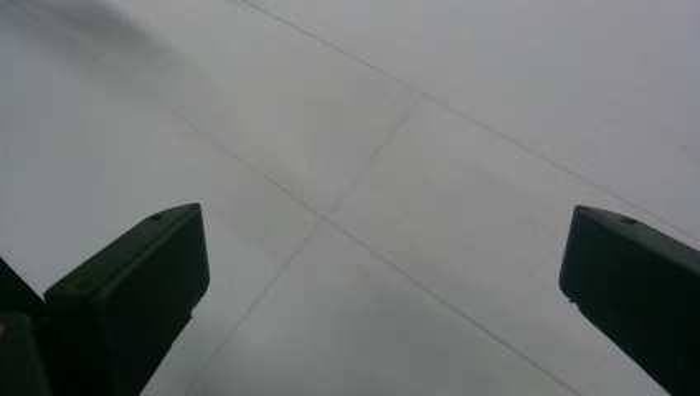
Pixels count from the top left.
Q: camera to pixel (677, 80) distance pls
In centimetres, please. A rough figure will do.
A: 20 centimetres
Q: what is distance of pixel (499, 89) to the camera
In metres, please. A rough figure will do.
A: 0.20 metres
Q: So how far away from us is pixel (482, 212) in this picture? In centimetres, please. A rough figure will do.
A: 18 centimetres
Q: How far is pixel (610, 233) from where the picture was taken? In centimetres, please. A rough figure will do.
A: 8 centimetres
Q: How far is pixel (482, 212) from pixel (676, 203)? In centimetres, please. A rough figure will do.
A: 9 centimetres
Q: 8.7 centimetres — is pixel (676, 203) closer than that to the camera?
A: No
